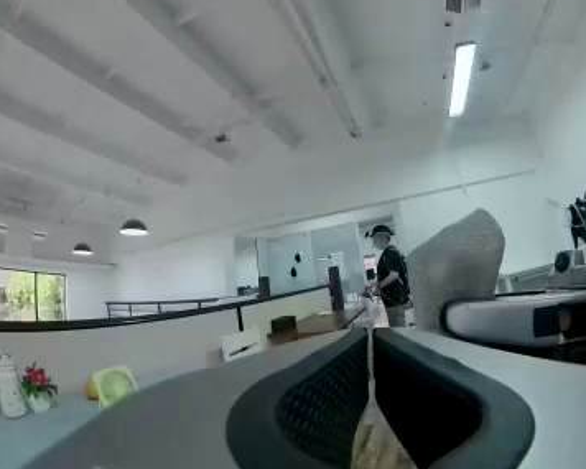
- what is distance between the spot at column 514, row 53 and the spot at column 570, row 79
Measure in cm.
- about 83.9 cm
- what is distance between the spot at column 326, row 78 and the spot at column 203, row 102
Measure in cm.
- about 187.7 cm
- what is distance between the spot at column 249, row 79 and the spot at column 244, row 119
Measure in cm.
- about 55.0 cm
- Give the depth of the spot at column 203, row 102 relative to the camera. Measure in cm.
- about 338.7 cm
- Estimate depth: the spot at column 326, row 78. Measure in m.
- about 2.570 m
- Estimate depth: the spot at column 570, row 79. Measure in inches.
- about 55.0 in
